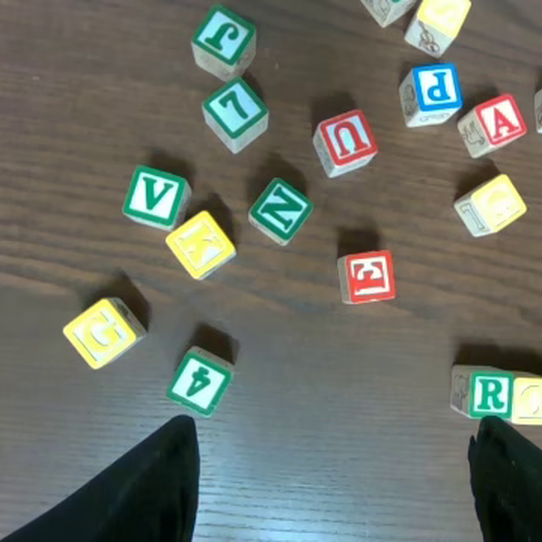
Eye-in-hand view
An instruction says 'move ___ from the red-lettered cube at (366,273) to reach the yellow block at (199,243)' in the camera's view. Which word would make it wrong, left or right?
right
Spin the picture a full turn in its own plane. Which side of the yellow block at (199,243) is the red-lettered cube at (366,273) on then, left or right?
right
